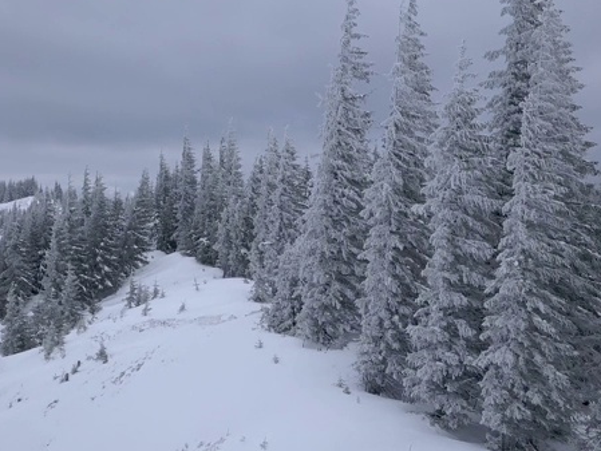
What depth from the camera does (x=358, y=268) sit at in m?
22.4

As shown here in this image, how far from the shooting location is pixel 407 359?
16821 millimetres

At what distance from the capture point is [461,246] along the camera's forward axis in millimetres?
16577

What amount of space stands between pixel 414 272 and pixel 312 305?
469 centimetres

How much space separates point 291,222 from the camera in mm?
37307

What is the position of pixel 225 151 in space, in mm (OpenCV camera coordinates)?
(-11502, -11290, 77824)

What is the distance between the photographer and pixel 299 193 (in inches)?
1748

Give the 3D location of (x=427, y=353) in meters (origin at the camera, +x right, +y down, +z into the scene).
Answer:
(4.00, 4.05, 16.22)

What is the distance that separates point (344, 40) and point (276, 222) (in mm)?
17247

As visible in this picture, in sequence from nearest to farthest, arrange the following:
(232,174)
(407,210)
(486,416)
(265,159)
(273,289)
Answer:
(486,416) < (407,210) < (273,289) < (265,159) < (232,174)

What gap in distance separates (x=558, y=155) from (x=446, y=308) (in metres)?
6.36

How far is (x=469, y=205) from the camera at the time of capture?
16.6 m

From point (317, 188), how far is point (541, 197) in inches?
408

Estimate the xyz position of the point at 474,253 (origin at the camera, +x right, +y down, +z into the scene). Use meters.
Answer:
(5.51, 0.89, 16.34)

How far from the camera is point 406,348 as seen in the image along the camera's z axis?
19.1 m

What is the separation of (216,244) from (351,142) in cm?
3706

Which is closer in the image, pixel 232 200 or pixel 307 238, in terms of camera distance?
pixel 307 238

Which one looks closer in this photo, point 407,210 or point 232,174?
point 407,210

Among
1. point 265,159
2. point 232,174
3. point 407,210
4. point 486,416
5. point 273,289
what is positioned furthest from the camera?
point 232,174

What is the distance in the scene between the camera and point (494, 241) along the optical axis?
1801cm

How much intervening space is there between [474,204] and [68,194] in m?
59.7

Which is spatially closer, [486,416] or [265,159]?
[486,416]

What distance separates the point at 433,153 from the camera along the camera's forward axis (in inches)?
670
